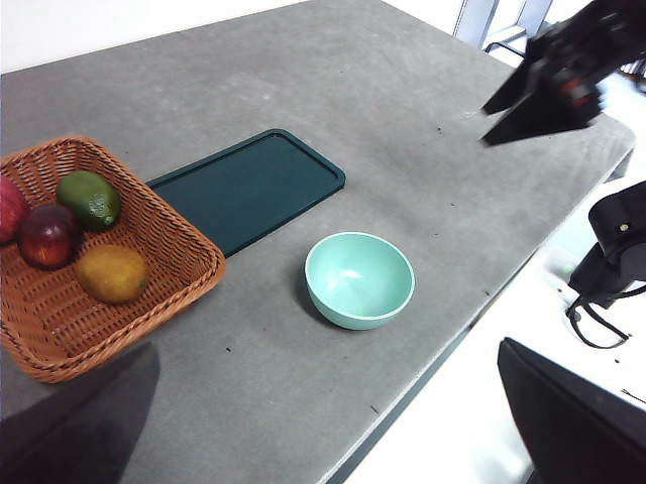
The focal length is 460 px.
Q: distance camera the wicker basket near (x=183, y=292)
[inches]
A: 17.1
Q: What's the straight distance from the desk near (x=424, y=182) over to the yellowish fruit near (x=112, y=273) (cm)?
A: 45.7
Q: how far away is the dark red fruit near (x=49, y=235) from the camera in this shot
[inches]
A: 18.1
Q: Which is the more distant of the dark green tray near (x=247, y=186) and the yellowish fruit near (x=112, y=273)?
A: dark green tray
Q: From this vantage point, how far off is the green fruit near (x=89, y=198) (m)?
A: 0.500
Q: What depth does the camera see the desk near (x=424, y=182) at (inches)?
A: 27.8
